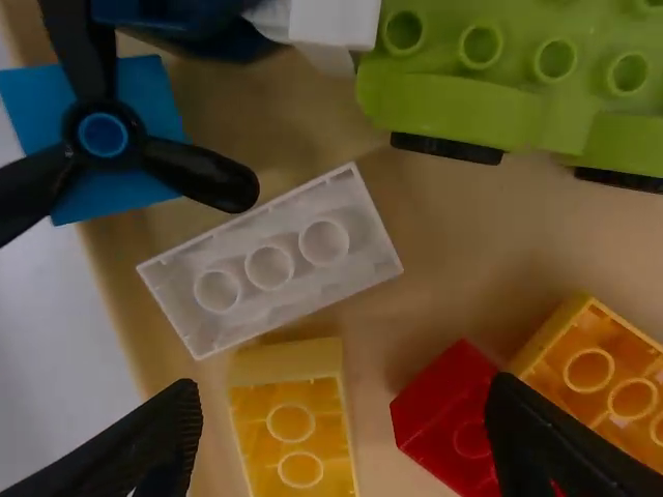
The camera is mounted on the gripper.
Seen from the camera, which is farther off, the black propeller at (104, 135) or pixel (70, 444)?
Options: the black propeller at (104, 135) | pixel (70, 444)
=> pixel (70, 444)
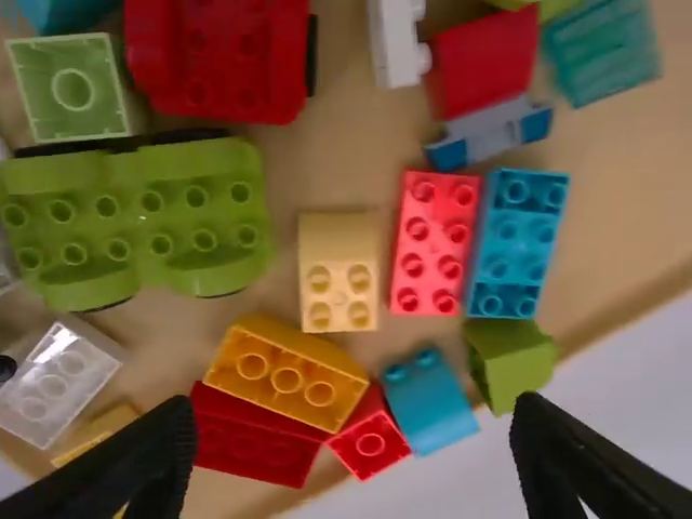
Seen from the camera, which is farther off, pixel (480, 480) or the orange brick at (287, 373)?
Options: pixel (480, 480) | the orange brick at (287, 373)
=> pixel (480, 480)
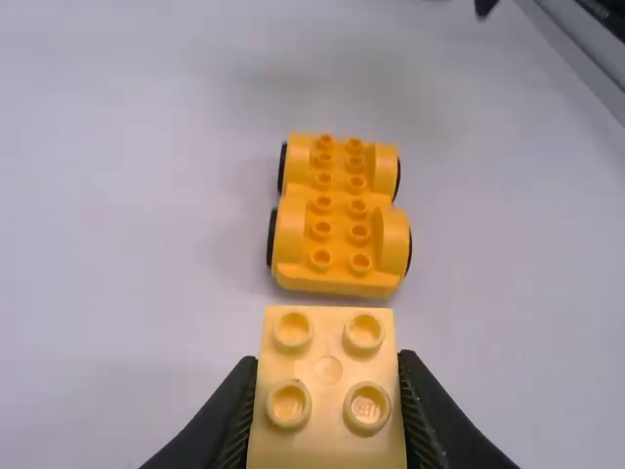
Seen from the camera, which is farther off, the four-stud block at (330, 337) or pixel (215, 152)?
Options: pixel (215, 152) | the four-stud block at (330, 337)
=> pixel (215, 152)
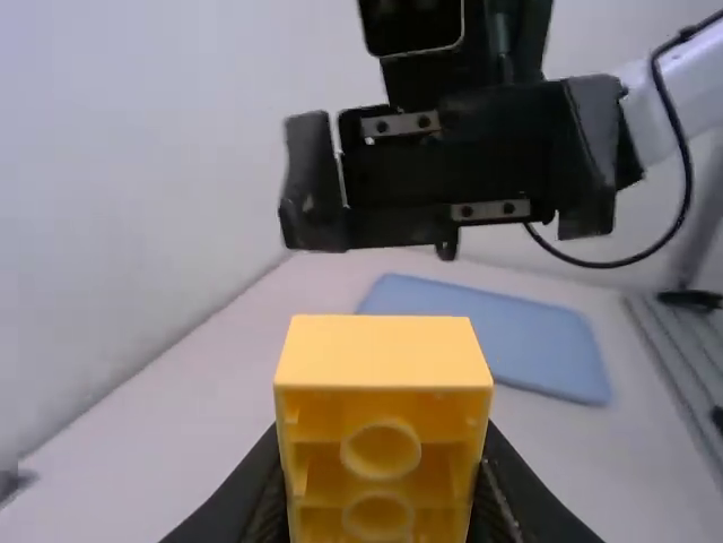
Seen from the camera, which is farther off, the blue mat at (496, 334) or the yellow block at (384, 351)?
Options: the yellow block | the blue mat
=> the blue mat
